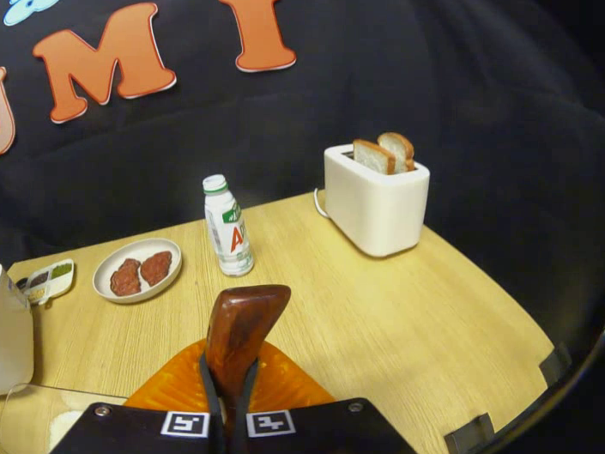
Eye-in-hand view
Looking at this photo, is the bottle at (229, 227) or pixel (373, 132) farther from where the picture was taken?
pixel (373, 132)
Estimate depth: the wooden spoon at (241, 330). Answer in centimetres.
9.5
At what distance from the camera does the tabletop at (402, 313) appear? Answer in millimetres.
336
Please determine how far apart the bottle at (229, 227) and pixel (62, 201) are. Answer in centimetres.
59.5
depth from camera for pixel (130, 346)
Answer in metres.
0.314
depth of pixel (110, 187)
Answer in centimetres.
57.3
